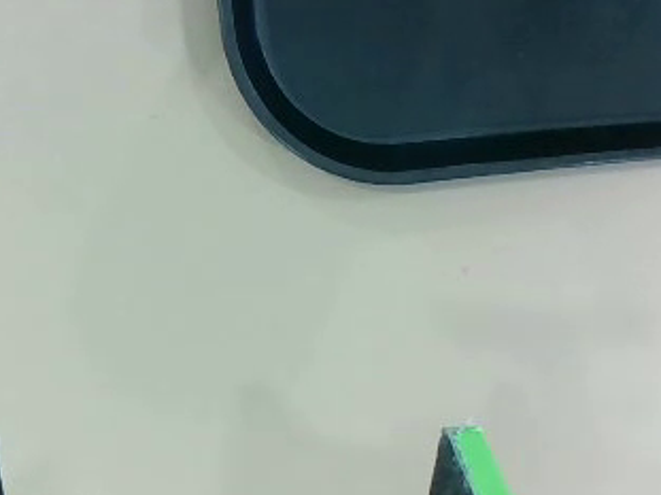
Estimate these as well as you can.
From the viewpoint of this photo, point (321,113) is 0.279 metres away.
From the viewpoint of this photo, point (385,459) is 0.310 metres away.
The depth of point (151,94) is 0.273 metres.
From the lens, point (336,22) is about 0.276 metres away.
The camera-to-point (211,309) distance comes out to 0.288 metres.
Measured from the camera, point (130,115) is 0.272 metres away.
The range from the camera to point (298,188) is 0.288 metres.
